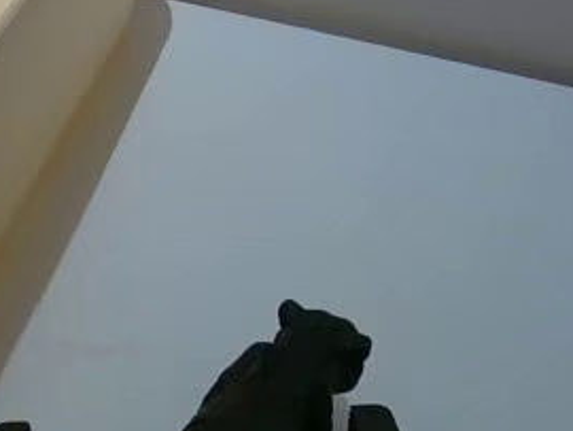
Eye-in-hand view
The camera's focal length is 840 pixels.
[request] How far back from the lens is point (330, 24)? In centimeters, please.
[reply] 36.8 centimeters
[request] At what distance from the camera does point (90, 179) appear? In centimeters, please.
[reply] 26.7 centimeters
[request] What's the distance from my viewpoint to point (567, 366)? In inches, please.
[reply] 10.0 inches
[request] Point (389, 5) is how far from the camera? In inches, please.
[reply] 14.2 inches
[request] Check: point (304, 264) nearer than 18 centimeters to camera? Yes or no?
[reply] no
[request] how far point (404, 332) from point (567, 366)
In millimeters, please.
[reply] 49 millimeters
